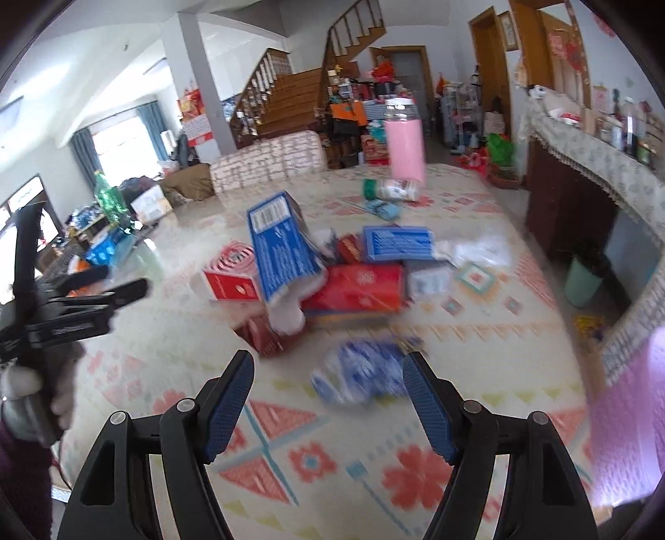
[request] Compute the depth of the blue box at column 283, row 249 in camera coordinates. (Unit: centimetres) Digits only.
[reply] 21.5
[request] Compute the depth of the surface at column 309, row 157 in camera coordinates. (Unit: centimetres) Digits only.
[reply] 68.3
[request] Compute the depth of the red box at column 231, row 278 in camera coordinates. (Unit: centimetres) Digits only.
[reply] 29.2
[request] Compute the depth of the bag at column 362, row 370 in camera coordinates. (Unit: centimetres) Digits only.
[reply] 18.0
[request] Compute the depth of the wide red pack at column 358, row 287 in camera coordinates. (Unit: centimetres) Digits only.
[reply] 23.2
